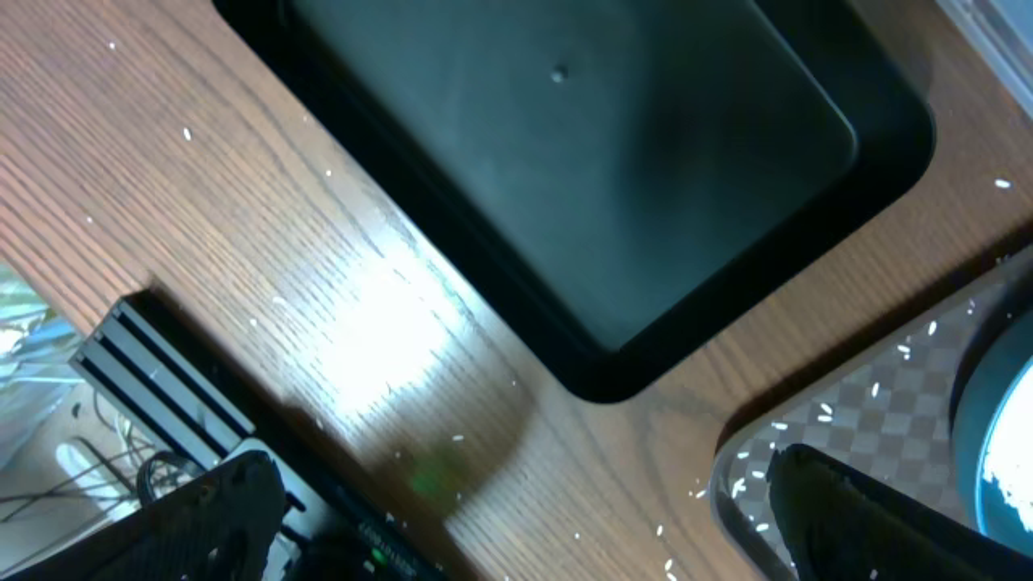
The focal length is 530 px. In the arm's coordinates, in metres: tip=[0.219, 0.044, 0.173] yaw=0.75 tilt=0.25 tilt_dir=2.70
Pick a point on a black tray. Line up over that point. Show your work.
Black tray: at (633, 150)
Where the gripper would land: (552, 279)
Error right in the picture ≈ 0.037 m
Error up in the picture ≈ 0.065 m
Picture right, in the arm's axes = (cos(yaw), sin(yaw)) = (cos(0.75), sin(0.75)) = (0.732, 0.682)
Picture up, in the arm's axes = (-sin(yaw), cos(yaw)) = (-0.682, 0.732)
Move = error right · picture right + error up · picture up = 0.037 · (0.732, 0.682) + 0.065 · (-0.682, 0.732) = (-0.017, 0.073) m
Goal = tip + move = (0.219, 0.044) + (-0.017, 0.073) = (0.202, 0.117) m
Distance to move = √((-0.017)² + 0.073²) = 0.075 m
Already lined up (within 0.02 m)? 0.075 ≥ 0.02, so no
